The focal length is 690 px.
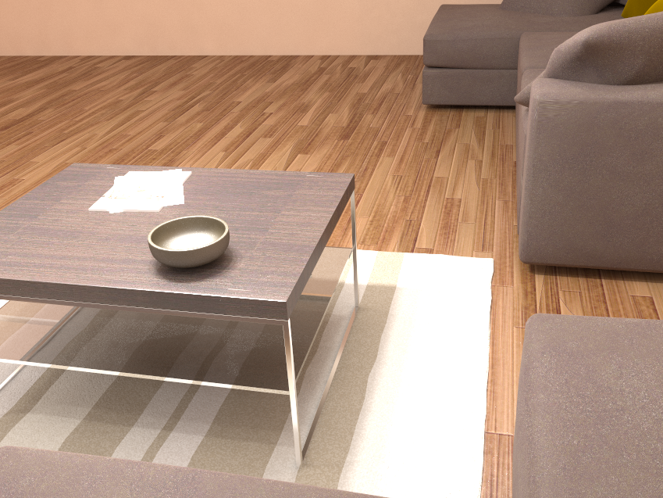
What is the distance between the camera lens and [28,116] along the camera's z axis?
17.6ft

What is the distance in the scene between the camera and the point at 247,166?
4147mm

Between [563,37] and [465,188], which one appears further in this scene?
[563,37]

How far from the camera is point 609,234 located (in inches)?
105

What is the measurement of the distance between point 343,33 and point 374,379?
5.03 m

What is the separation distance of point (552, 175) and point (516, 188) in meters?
1.06

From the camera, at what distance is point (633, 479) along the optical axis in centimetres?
114

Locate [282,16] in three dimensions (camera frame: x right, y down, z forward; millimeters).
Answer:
(-478, -2257, 6708)

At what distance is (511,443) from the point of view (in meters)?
2.01

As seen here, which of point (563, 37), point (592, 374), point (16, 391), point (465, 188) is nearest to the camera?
point (592, 374)

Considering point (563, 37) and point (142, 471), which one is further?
point (563, 37)

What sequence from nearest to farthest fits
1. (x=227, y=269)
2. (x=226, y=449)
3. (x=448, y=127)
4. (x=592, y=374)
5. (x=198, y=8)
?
1. (x=592, y=374)
2. (x=227, y=269)
3. (x=226, y=449)
4. (x=448, y=127)
5. (x=198, y=8)

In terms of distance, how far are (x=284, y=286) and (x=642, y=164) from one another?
1.51 m

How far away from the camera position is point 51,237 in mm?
2089

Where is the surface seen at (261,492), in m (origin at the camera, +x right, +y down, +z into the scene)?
(-0.12, 0.41, 1.16)

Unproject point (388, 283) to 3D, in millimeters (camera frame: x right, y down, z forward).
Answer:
(232, 140, 2827)

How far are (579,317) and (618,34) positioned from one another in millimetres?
1265

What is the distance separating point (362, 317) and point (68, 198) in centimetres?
113

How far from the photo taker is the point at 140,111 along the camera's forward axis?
533 cm

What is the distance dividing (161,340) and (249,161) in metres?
2.28

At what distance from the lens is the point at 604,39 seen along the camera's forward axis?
2.40 m

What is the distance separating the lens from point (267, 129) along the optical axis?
477 centimetres

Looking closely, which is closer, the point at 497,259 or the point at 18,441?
the point at 18,441
